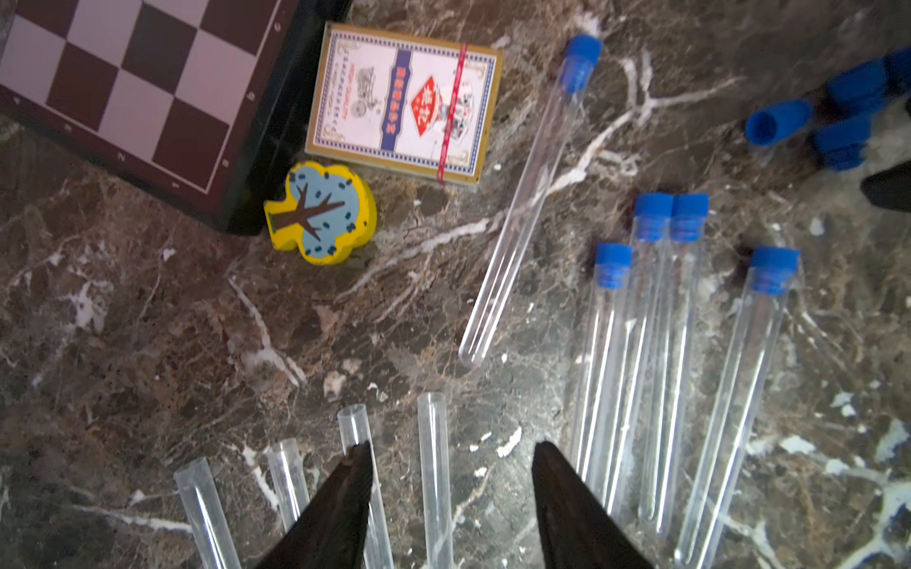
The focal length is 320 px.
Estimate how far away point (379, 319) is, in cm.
17.8
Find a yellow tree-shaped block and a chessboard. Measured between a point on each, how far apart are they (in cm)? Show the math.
Yellow tree-shaped block: at (320, 215), depth ≈ 16.3 cm
Chessboard: at (123, 89), depth ≈ 15.6 cm
Difference across the image ≈ 11.0 cm
Depth difference = 16.3 − 15.6 = 0.7 cm
Straight-line distance = √(difference across the image² + depth difference²) = √(11.0² + 0.7²) = 11.0 cm
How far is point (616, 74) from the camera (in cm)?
16.2
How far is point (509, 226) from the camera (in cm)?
16.9
